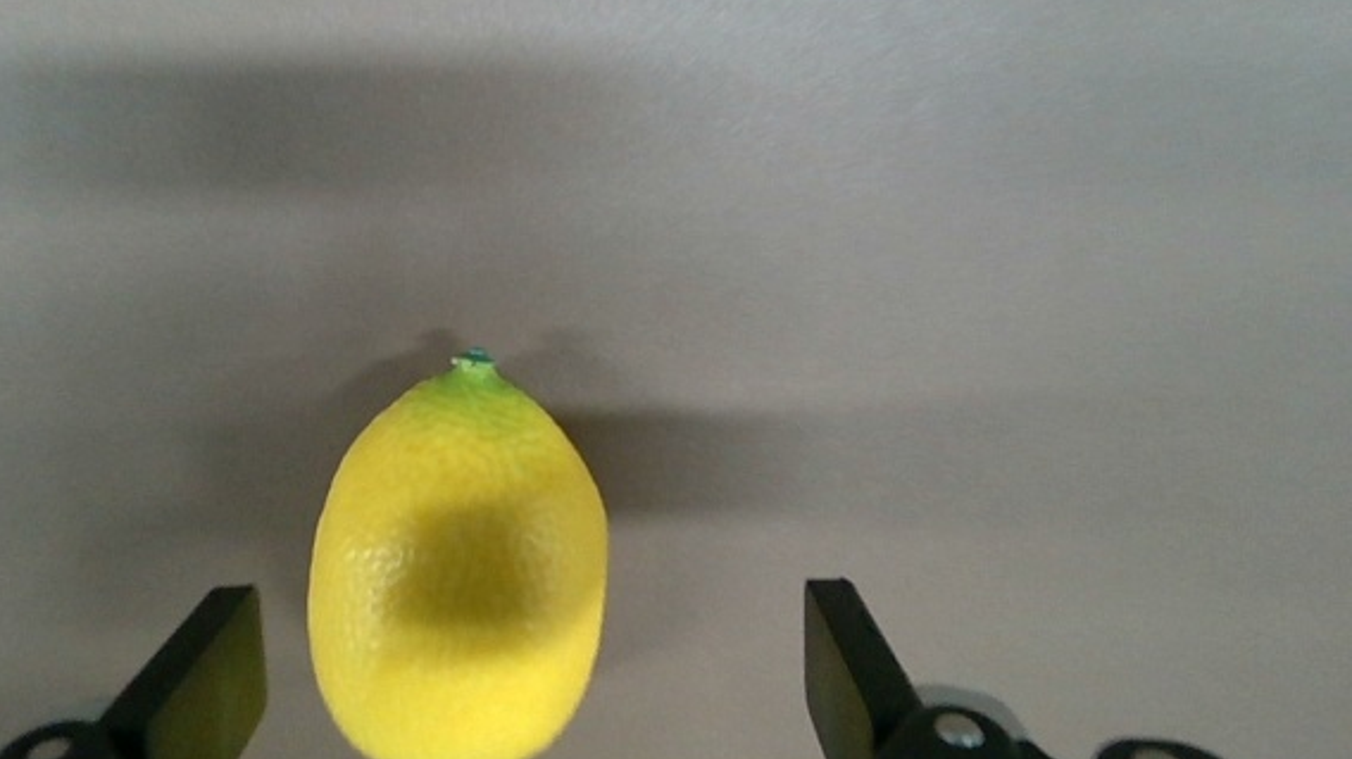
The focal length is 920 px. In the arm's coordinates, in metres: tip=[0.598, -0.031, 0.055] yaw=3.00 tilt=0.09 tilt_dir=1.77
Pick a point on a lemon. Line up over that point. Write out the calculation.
Lemon: pixel (460, 534)
Spot straight below the gripper: (535, 593)
Error right in the image ≈ -0.012 m
Error up in the image ≈ 0.013 m
Image right, in the arm's axes = (cos(yaw), sin(yaw)) = (cos(3.00), sin(3.00)) = (-0.990, 0.141)
Image up, in the arm's axes = (-sin(yaw), cos(yaw)) = (-0.141, -0.990)
Move = error right × image right + error up × image up = -0.012 × (-0.990, 0.141) + 0.013 × (-0.141, -0.990) = (0.010, -0.015) m
New position = tip + move = (0.598, -0.031) + (0.010, -0.015) = (0.608, -0.046) m
Distance to move = √(0.010² + (-0.015)²) = 0.018 m
Lined up already (within 0.02 m)? 0.018 < 0.02, so yes
